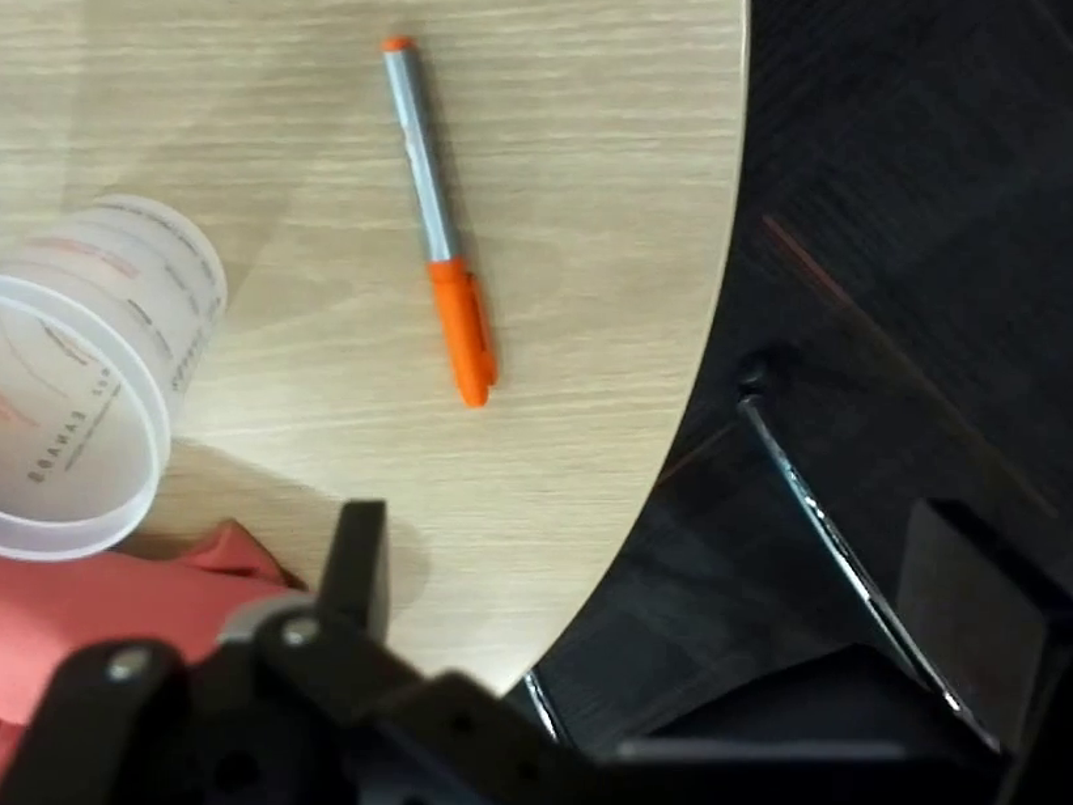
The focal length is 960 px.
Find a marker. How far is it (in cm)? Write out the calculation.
Position in the image: (452, 282)
Edges: (394, 39), (483, 403)
Size in pixels = √((483 - 394)² + (403 - 39)²) = 375 px
Physical size ≈ 13.7 cm
Depth = focal length · physical size / size in pixels = 960 · 13.7 / 375 = 35.1 cm
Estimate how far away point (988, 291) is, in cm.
111.1
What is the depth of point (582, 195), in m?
0.339
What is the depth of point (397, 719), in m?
0.091
